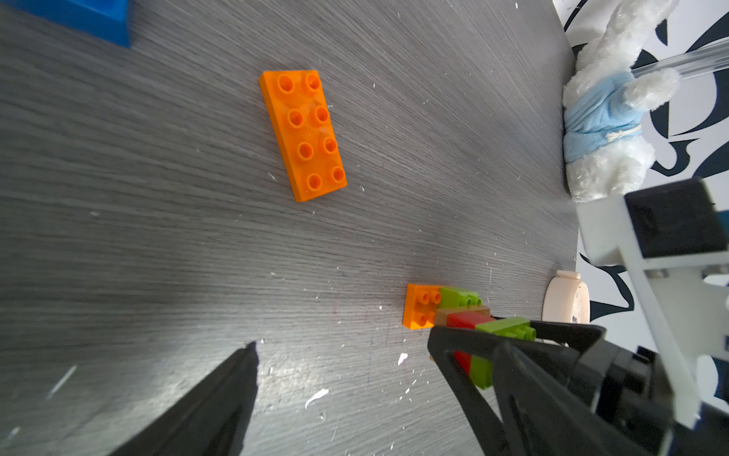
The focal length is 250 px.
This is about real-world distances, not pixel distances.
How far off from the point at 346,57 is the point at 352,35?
16mm

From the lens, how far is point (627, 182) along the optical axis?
38.5 cm

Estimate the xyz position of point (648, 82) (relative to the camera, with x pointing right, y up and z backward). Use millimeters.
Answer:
(387, 179, -353)

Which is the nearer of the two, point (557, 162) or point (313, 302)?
point (313, 302)

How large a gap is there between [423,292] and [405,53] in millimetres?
179

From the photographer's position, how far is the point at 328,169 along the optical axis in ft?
0.49

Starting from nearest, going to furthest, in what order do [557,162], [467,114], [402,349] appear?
[402,349] → [467,114] → [557,162]

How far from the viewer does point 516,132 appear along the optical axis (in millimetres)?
348

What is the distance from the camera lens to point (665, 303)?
10.5cm

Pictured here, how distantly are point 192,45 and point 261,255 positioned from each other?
96 millimetres

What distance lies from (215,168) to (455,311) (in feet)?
0.52

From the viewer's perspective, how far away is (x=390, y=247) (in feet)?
0.65

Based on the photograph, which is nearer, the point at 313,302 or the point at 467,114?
the point at 313,302

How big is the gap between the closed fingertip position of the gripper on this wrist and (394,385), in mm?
130

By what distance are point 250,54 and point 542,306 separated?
505 mm

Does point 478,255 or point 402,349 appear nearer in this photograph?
point 402,349

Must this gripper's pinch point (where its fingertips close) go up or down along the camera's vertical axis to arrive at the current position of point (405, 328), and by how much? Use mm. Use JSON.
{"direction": "down", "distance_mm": 32}

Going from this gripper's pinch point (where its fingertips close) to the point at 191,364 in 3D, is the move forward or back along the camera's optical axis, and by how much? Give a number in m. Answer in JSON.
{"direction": "forward", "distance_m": 0.021}

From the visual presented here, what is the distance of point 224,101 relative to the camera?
0.12m

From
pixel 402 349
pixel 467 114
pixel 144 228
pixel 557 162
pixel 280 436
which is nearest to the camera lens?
pixel 144 228

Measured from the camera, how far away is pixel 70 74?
0.09 metres

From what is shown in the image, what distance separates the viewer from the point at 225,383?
3.07 inches

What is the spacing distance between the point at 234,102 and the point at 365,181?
8.9 cm

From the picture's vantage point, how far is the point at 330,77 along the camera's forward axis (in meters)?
0.16

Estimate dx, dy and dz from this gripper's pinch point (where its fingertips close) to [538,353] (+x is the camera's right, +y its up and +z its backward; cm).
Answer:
(7.2, -0.3, -1.4)

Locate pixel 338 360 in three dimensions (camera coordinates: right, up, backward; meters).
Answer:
(-0.021, -0.086, -0.167)

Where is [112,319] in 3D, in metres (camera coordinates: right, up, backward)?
(-0.101, -0.036, -0.099)
